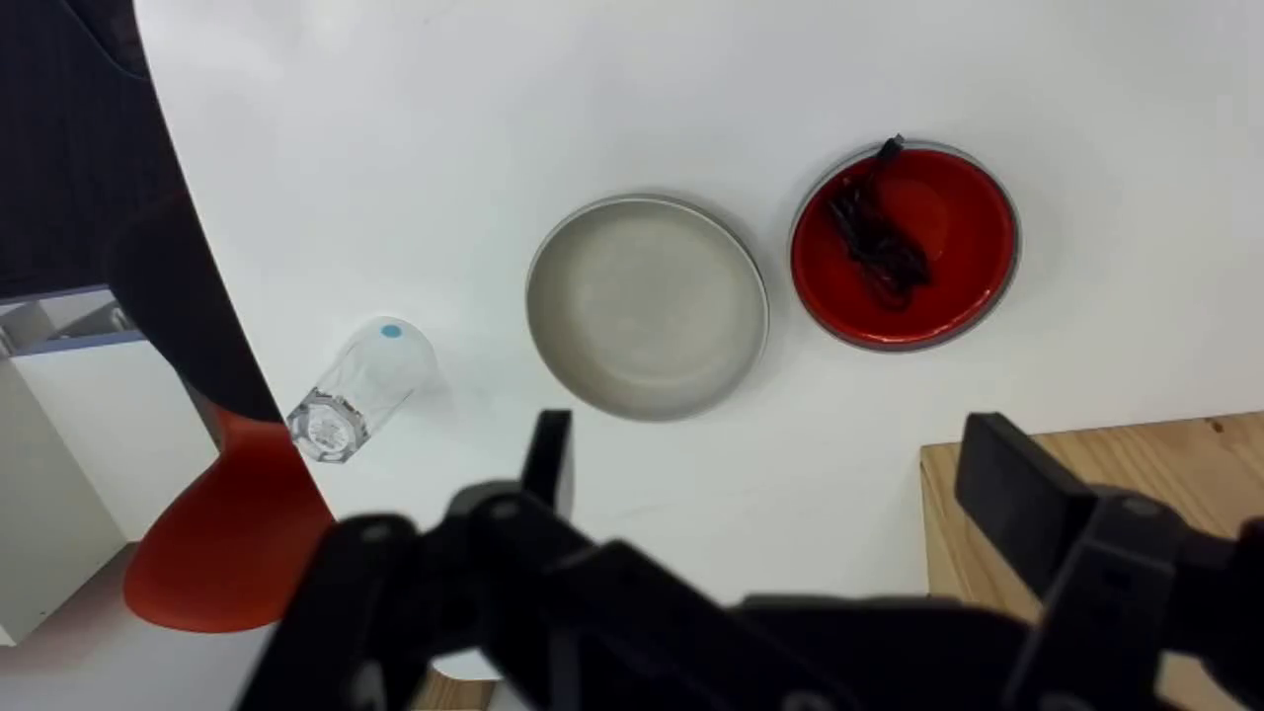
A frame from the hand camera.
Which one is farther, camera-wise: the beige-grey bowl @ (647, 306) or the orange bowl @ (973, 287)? beige-grey bowl
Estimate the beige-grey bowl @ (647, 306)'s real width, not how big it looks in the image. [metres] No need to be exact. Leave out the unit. 0.22
